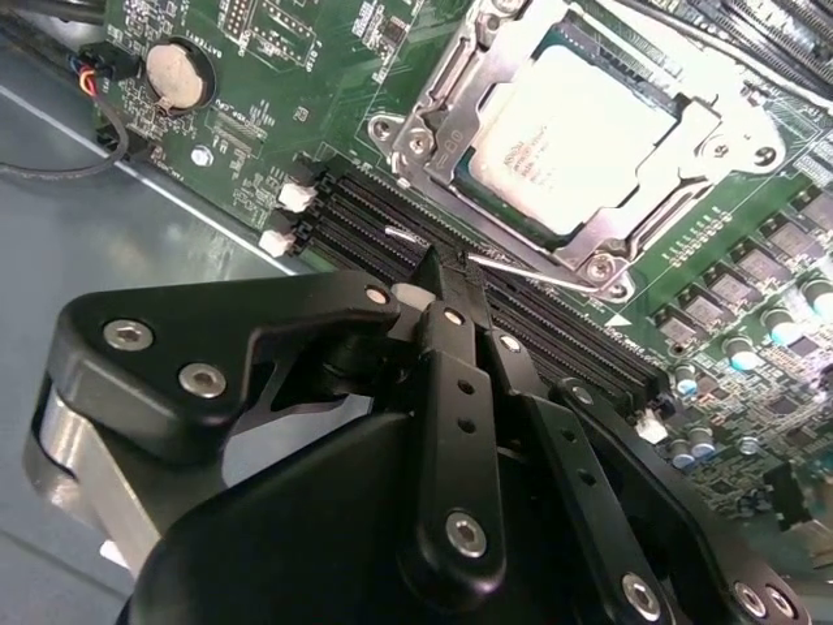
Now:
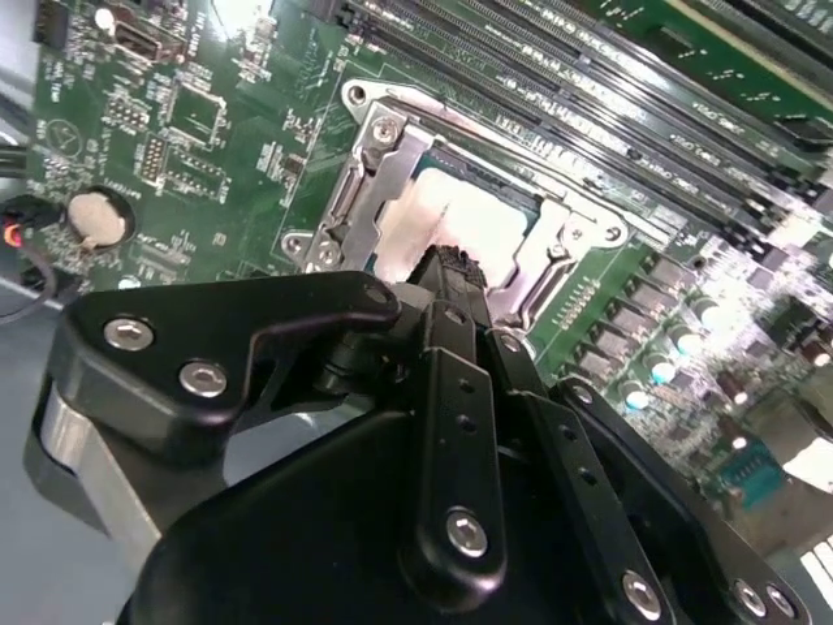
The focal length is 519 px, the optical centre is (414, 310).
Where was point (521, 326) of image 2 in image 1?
[626, 255]
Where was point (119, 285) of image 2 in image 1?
[191, 156]
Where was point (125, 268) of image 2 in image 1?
[199, 138]
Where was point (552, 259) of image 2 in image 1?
[681, 180]
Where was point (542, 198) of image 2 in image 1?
[687, 100]
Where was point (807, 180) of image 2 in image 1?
out of view
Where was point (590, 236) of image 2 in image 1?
[735, 156]
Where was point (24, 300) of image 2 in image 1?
[95, 157]
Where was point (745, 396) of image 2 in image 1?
out of view
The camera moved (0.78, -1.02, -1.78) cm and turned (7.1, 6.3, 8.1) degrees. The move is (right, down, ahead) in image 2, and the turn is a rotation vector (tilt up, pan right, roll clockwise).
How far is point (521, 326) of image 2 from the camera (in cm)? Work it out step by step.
Same point in image 1: (626, 255)
Lens distortion: small
Corrected for the turn = (626, 255) rotated by (-7.1, -6.3, -8.1) degrees = (556, 296)
Shift in x = 556 - 521 = 35 px
Pixels from centre = 556 - 414 = 142 px
Depth = (focal length * move right - pixels from centre * move ahead) / shift = (519 * 0.78 - 142 * (-1.78)) / 35 = (404.82 - (-252.76)) / 35 = 657.58 / 35 = 18.8 cm
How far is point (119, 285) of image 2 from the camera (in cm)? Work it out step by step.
Same point in image 1: (191, 156)
Lens distortion: small
Corrected for the turn = (191, 156) rotated by (-7.1, -6.3, -8.1) degrees = (111, 255)
Shift in y = 255 - 285 = -30 px
Pixels from centre = 255 - 310 = -55 px
Depth = (focal length * move down - pixels from centre * move ahead) / shift = (519 * (-1.02) - (-55) * (-1.78)) / (-30) = (-529.38 - 97.9) / (-30) = -627.28 / (-30) = 20.9 cm
